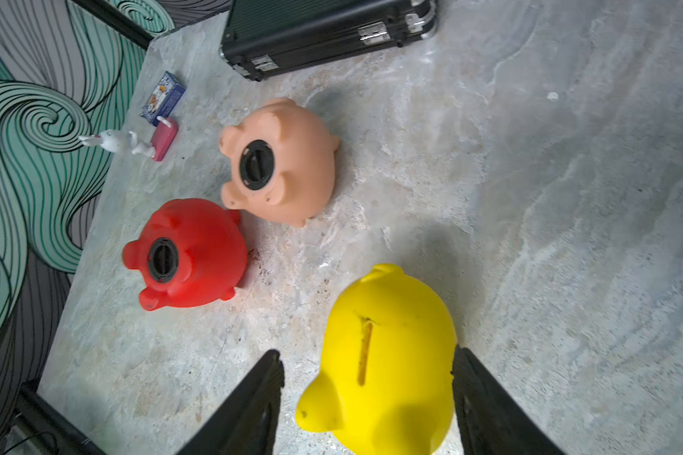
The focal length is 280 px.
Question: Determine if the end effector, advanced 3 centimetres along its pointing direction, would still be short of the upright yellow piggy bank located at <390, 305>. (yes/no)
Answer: Yes

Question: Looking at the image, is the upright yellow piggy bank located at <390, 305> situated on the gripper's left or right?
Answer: From what I can see, right.

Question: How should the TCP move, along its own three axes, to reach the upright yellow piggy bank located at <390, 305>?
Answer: Move 1.9 centimetres right, 4.6 centimetres down and 7.2 centimetres forward.

